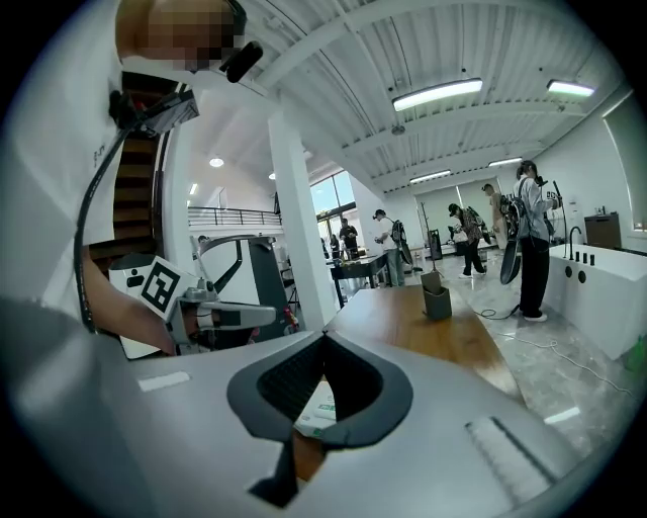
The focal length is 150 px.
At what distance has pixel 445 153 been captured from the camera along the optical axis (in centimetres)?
269.9

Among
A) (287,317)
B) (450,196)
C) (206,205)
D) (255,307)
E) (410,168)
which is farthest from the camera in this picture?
(206,205)

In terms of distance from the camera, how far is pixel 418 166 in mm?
3381

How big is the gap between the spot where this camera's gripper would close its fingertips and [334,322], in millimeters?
607

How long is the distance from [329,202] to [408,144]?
4.987m

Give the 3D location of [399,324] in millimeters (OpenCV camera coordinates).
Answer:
(281, 258, 520)

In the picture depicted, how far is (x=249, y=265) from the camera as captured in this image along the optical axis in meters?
1.239

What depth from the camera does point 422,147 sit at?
2569mm

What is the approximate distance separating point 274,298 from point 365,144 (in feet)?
9.243

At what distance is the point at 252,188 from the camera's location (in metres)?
6.813

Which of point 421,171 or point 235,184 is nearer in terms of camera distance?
point 421,171

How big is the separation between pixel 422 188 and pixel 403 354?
5.732 metres

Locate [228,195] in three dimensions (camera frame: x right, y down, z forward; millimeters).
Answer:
(-4272, -2674, 5820)

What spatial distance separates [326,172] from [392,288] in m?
7.247

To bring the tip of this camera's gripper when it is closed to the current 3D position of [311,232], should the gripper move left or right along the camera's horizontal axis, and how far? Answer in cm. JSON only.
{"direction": "left", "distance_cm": 11.2}

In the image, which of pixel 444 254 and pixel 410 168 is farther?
pixel 444 254

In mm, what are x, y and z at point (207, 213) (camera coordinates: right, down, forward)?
(-5077, -1823, 5484)

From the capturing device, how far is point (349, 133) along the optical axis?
213.5 cm

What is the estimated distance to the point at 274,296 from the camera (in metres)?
1.365

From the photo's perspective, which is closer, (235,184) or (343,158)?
(343,158)

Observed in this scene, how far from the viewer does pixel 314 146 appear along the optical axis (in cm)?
194.1

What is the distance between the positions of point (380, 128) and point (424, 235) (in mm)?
4016

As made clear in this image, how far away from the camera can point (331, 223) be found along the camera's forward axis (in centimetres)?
728.6

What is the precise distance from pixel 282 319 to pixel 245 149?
18.866 feet

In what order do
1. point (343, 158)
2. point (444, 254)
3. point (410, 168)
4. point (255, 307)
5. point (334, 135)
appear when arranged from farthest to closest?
point (444, 254), point (410, 168), point (343, 158), point (334, 135), point (255, 307)

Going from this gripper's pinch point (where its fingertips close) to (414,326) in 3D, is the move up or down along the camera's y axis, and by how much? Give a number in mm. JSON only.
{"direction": "down", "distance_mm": 198}

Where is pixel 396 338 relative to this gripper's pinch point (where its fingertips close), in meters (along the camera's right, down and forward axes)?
(0.241, 0.218, 0.335)
